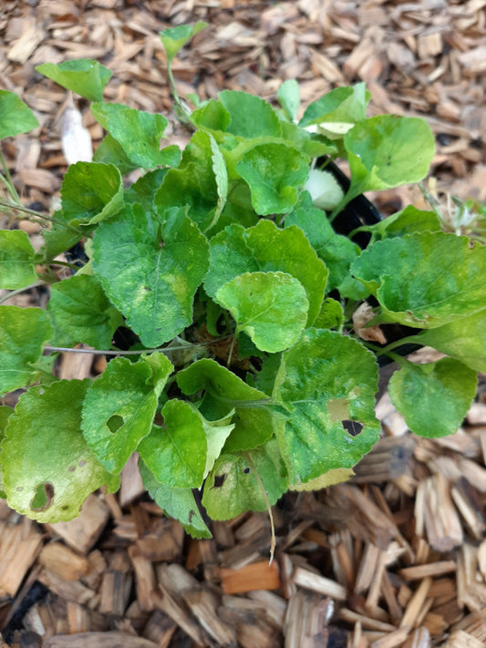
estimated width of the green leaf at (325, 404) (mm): 41
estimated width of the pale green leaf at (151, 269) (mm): 45
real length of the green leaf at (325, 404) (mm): 59
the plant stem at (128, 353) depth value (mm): 334
